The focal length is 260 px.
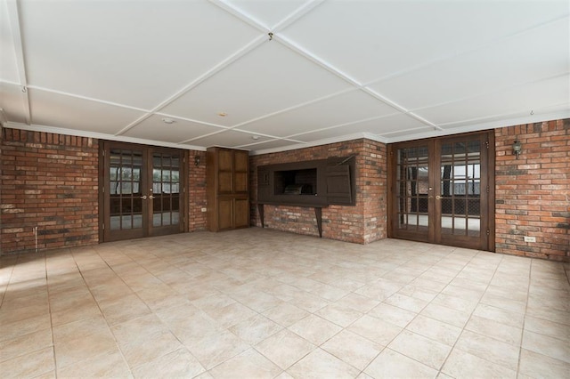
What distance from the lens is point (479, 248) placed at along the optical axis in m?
4.71

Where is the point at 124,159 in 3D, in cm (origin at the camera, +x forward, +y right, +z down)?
(585, -365, -68)

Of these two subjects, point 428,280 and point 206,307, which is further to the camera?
point 428,280

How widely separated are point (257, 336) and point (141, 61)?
8.59 feet

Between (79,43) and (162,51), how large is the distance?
2.07ft

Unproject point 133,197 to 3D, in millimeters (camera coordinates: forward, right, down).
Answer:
(5941, -3497, 195)

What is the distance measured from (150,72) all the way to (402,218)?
216 inches

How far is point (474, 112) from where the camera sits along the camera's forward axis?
3.90 m

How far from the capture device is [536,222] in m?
4.14

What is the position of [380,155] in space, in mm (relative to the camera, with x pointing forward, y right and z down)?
(5836, 2166, -776)

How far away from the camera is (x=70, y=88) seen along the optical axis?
2996 mm

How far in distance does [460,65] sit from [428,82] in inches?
15.3

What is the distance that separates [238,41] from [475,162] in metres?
4.81

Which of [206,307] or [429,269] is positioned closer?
[206,307]

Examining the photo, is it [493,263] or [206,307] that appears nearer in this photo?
[206,307]

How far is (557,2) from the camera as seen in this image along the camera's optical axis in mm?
1633

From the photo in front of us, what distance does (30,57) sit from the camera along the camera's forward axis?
2.31 meters

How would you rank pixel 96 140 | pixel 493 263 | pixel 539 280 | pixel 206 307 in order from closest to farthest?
pixel 206 307 → pixel 539 280 → pixel 493 263 → pixel 96 140

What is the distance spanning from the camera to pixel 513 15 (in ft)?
5.77

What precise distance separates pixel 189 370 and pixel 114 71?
8.99 feet

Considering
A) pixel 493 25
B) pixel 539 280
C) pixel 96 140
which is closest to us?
pixel 493 25

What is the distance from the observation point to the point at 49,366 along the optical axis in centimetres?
169

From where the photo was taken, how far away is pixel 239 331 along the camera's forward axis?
6.89 ft
